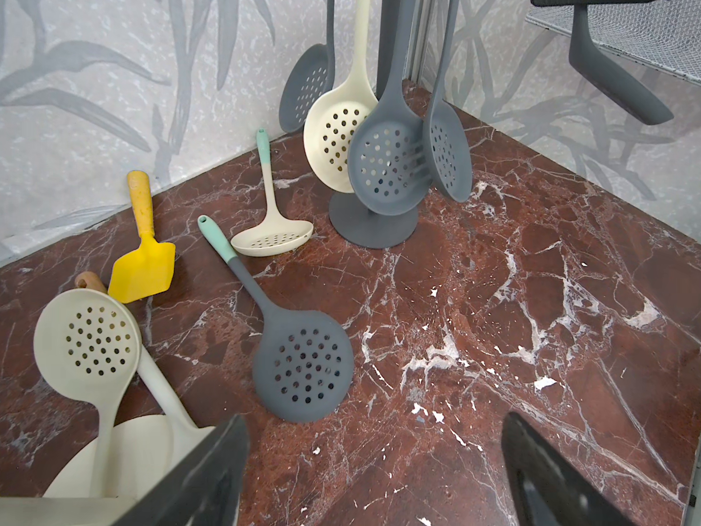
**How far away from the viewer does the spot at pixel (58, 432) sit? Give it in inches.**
About 12.1 in

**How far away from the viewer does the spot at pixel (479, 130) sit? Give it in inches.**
About 24.1 in

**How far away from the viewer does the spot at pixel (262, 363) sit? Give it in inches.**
About 11.6 in

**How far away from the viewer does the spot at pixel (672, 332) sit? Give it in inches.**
About 14.2 in

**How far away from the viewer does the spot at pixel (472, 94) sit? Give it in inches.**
About 26.5 in

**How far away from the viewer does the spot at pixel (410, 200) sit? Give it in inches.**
About 13.0 in

